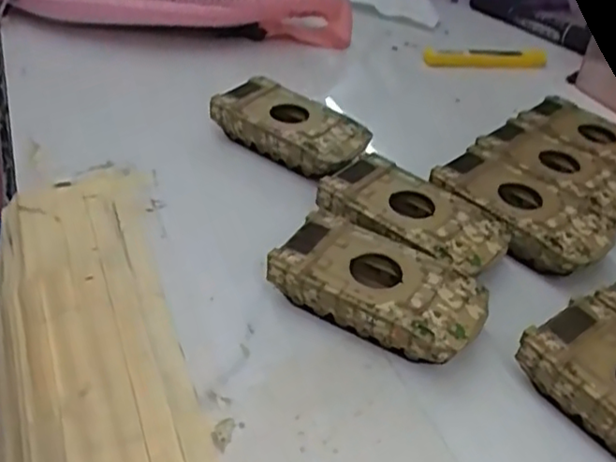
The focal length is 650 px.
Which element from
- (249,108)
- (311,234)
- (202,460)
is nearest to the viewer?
(202,460)

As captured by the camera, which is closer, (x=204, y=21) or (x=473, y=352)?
(x=473, y=352)

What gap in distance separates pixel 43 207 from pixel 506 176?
256 mm

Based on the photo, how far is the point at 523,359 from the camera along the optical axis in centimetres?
27.7

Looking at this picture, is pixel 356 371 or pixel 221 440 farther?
pixel 356 371

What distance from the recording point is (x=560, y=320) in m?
0.28

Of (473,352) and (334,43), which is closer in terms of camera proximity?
(473,352)

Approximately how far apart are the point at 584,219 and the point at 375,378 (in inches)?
5.98

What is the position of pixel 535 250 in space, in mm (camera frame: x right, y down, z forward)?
(117, 10, 336)

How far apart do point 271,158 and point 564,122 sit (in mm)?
191

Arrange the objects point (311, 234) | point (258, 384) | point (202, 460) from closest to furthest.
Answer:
point (202, 460)
point (258, 384)
point (311, 234)

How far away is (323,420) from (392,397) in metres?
0.03

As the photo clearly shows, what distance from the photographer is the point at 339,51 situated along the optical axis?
551 millimetres

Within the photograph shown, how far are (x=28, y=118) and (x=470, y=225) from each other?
16.72 inches

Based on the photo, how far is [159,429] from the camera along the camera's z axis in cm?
24.7

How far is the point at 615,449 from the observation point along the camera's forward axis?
0.857 feet

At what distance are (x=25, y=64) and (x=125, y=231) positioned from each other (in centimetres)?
26.8

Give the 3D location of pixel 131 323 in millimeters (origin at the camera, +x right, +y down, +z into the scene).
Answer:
(-77, 40, 285)

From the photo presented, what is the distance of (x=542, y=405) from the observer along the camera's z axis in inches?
11.06

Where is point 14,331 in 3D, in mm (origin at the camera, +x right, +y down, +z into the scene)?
(-130, 44, 288)

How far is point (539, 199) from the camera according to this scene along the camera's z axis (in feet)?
1.18

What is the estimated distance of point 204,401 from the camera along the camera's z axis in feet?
0.88

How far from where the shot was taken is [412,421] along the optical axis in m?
0.27
